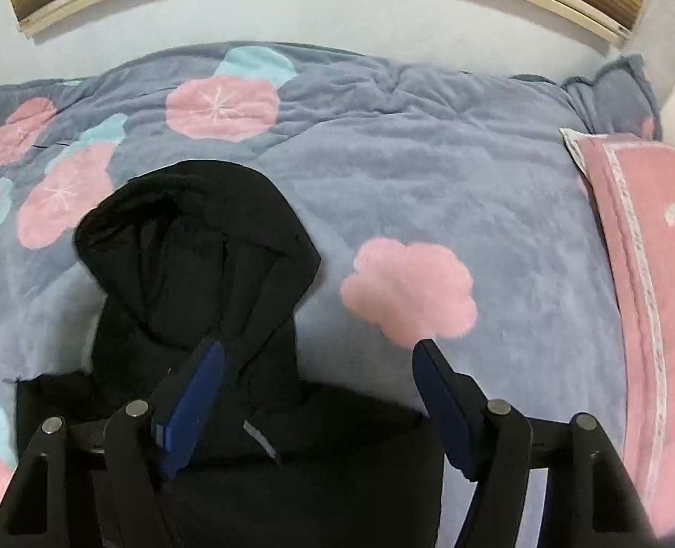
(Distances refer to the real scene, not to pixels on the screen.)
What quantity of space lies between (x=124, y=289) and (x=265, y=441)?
215 millimetres

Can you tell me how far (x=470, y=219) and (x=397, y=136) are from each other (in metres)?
0.166

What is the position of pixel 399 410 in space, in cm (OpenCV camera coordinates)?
(6.0, 13.1, 28.6)

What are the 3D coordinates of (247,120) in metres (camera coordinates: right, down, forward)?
(-0.142, -0.244, 0.459)

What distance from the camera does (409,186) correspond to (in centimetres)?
41.4

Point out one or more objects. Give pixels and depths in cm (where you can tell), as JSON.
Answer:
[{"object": "pink patterned pillow", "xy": [665, 251]}, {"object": "grey blanket", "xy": [428, 172], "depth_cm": 42.4}, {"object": "jacket", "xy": [196, 235], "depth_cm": 34.0}]

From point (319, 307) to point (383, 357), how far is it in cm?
8.5

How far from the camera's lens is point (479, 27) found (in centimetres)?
43.8

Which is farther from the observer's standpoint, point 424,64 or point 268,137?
point 424,64

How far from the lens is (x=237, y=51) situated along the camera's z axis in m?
0.496

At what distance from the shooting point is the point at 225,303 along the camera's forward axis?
0.310 meters

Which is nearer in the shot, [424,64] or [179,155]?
[179,155]

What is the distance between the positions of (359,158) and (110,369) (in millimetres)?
407

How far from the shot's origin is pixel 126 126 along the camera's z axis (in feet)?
1.456

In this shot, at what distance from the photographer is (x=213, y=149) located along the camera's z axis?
1.422ft

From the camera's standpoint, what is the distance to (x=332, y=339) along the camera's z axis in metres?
0.324

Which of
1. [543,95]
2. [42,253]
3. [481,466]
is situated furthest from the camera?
[543,95]

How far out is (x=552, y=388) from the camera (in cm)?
30.0
